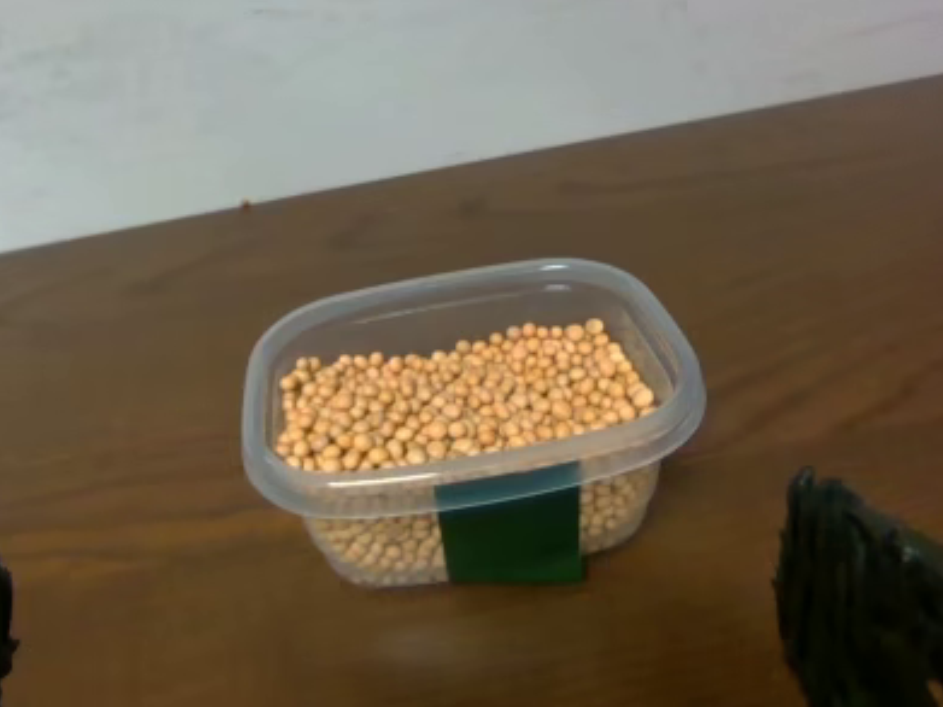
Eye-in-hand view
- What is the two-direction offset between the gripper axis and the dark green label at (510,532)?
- 1.8 inches to the right and 4.3 inches down
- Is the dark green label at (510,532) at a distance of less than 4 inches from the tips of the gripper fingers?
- no
